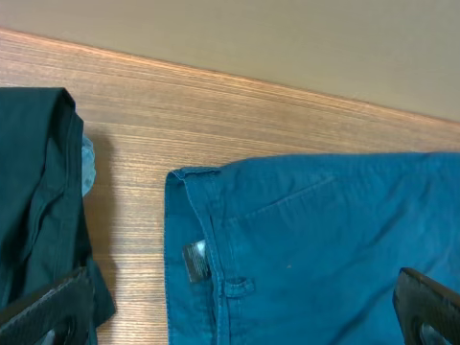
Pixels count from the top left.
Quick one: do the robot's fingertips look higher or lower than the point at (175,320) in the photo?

higher

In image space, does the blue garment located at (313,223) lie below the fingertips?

no

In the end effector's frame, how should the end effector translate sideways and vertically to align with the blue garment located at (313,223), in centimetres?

right: 7, then down: 13

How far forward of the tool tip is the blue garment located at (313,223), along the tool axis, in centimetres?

21

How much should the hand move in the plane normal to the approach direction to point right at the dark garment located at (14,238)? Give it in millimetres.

left: 164, then down: 66

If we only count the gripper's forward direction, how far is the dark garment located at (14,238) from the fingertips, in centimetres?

11

